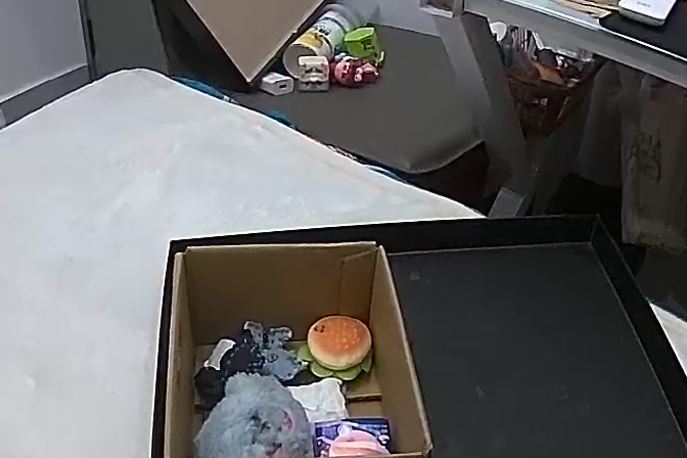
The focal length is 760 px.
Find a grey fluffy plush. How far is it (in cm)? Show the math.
Location: (257, 420)
Edges: (204, 420), (304, 413)
Apparent size = √((304 - 204)² + (420 - 413)²) = 100 px
Real size ≈ 6.1 cm
Distance = focal length × real size / apparent size = 760 × 6.1 / 100 = 46.4 cm
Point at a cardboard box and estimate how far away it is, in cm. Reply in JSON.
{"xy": [291, 286], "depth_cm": 56.8}
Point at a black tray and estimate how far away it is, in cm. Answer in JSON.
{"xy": [569, 393], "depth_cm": 56.5}
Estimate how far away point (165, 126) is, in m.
0.883
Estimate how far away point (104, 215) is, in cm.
75.4
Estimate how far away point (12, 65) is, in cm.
174.3
